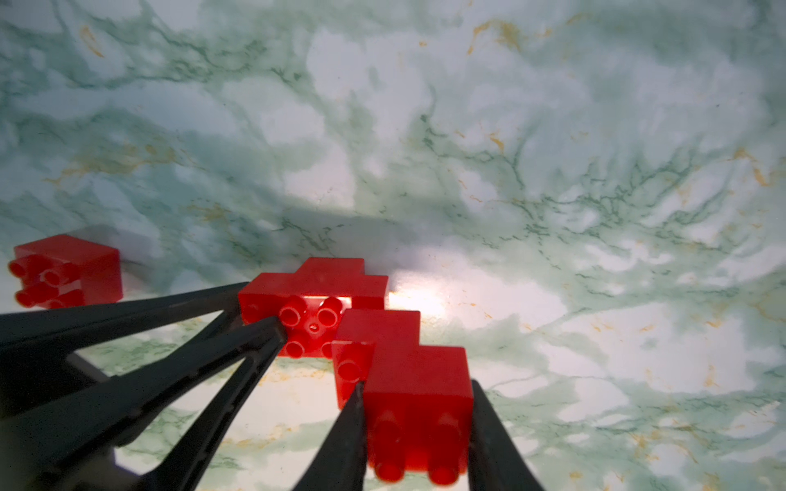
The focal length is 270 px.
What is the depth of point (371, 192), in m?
0.142
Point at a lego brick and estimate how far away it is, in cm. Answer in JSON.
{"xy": [418, 386], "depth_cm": 7.9}
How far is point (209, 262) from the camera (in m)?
0.156
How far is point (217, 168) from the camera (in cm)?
14.0
